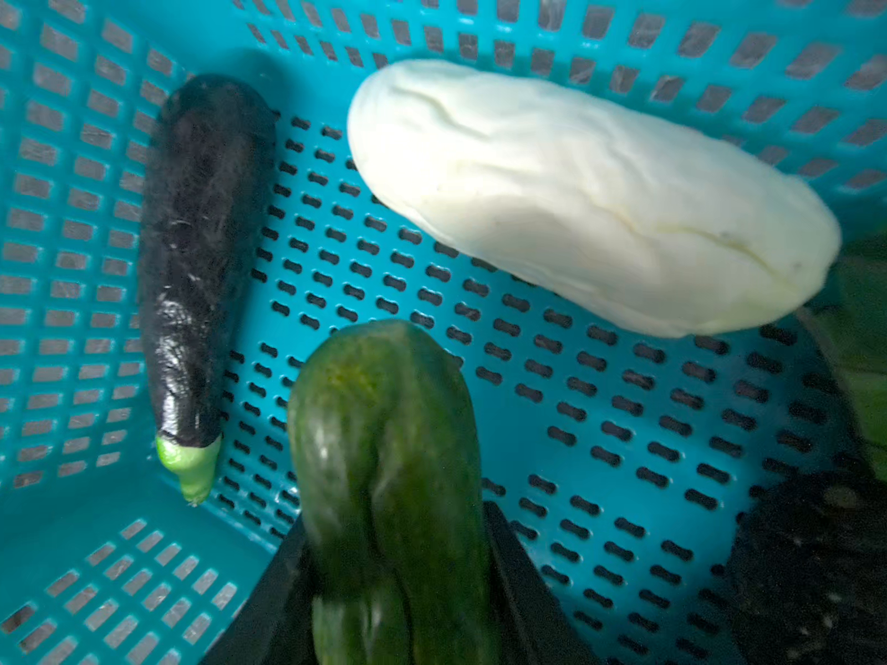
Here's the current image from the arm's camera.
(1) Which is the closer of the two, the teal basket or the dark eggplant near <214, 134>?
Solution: That would be the dark eggplant.
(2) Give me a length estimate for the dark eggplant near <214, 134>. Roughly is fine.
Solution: It's about 5 inches long.
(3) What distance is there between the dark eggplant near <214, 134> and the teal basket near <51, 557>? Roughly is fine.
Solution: They're about 7 inches apart.
